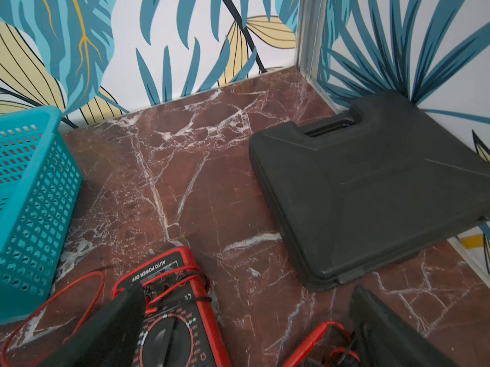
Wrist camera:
1. In image terms, is the red multimeter at (165, 340) left of the end effector? Answer yes or no.
yes
2. Should the end effector go left or right so it's aligned with the black case at (379, 190)?
right
3. How much approach distance remains between the fingertips and the red multimeter at (165, 340)? Use centimeters. Number only.
4.5
4. Along the approach direction, how far is the black case at (379, 190) past the fingertips? Use centimeters. Number only.
13.1
